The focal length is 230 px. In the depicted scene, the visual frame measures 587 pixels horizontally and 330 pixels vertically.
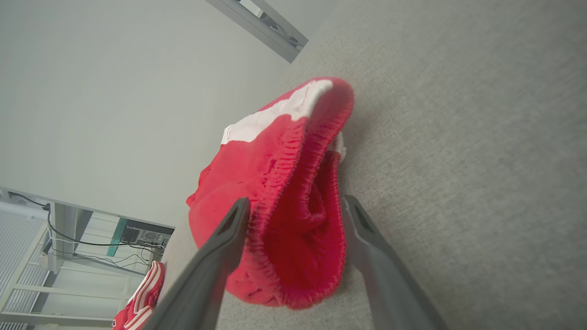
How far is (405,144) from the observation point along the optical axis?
0.332 ft

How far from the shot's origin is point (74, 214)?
882mm

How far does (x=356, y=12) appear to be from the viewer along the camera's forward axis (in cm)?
19.4

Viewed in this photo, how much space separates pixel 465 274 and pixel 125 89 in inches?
28.54

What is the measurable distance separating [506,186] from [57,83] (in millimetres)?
821

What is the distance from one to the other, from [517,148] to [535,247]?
3.0cm

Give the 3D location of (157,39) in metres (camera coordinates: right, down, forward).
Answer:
(-0.304, -0.280, 0.498)

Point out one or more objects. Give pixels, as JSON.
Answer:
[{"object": "gathered waistband", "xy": [293, 174]}]

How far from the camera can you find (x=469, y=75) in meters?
0.09

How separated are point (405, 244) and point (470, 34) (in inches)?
3.67

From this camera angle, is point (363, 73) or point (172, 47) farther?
point (172, 47)

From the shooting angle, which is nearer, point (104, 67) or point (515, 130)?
point (515, 130)

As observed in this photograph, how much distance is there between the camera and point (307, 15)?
19.31 inches

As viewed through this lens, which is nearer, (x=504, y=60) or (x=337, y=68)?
(x=504, y=60)

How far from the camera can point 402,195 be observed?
92mm

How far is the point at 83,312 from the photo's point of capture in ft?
4.62

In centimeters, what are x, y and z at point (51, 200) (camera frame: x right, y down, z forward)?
(-88.0, 13.7, 77.8)

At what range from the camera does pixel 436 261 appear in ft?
0.24
